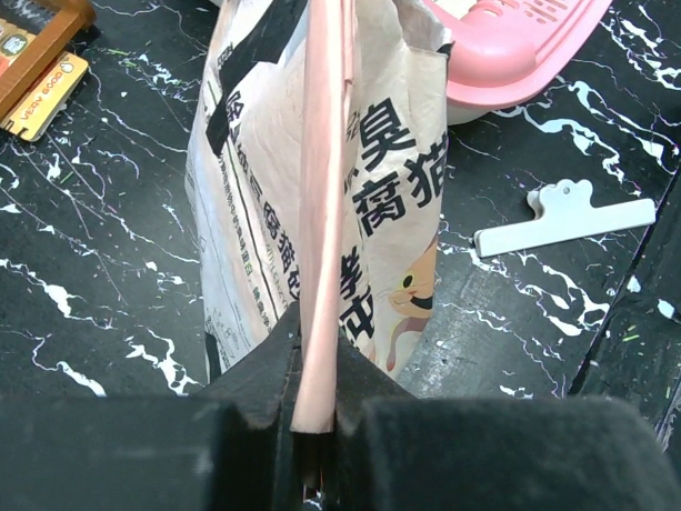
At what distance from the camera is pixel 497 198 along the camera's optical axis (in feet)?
1.28

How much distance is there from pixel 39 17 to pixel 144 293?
255 millimetres

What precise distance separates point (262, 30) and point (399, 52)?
0.05 m

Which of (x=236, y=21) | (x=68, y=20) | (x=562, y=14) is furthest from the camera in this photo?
(x=68, y=20)

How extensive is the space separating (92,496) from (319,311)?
64 millimetres

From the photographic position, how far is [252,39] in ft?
0.59

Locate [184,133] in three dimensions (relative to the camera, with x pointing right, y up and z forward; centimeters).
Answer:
(-12.4, 9.7, 37.6)

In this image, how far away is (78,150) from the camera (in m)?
0.36

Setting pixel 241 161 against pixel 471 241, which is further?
pixel 471 241

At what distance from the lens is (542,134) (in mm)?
408

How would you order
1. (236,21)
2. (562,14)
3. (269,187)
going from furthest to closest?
(562,14) > (236,21) > (269,187)

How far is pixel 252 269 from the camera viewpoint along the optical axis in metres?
0.18

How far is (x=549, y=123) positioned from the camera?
0.41m

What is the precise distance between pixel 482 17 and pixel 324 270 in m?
0.30

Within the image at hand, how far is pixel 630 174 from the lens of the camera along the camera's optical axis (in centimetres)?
40.7

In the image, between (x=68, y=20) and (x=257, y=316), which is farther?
(x=68, y=20)

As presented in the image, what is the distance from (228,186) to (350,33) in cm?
10.5

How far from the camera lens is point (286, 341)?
0.355 ft

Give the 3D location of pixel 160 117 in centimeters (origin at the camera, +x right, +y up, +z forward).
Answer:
(-14.4, 11.1, 37.8)

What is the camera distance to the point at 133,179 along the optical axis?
0.36 meters

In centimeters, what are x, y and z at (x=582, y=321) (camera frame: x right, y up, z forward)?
(18.3, -5.0, 37.0)

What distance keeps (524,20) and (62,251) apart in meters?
0.36

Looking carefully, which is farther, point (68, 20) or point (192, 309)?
point (68, 20)
